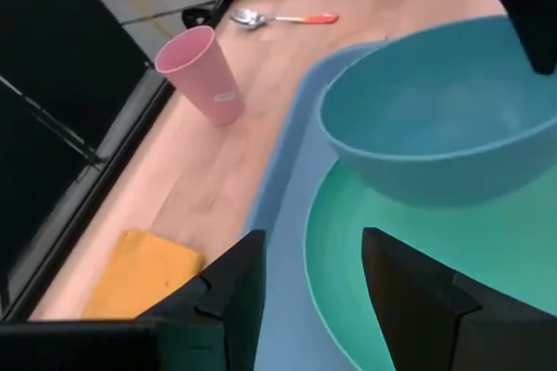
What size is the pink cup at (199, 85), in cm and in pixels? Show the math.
Real span ≈ 12.3 cm
Endpoints: (178, 35), (217, 125)
Apparent span = √((217 - 178)² + (125 - 35)²) = 98 px
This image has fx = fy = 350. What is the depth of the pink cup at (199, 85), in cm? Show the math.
Distance from the camera = focal length · real span / apparent span = 350 · 12.3 / 98 = 43.9 cm
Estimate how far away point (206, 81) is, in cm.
42.2
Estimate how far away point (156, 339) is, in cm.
3.6
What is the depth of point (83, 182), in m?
2.236
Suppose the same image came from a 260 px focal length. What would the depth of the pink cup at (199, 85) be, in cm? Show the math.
Distance from the camera = focal length · real span / apparent span = 260 · 12.3 / 98 = 32.6 cm
